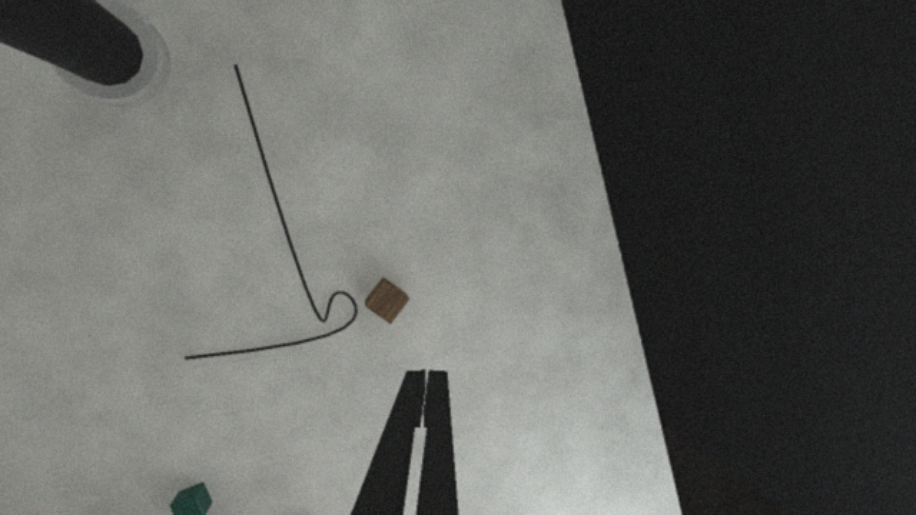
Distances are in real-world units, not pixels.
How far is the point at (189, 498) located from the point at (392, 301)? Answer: 28.3 centimetres.
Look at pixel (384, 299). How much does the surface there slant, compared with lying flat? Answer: 1°.
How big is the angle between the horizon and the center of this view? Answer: 76°.
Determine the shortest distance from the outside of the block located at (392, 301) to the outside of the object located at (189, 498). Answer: 25.5 centimetres.
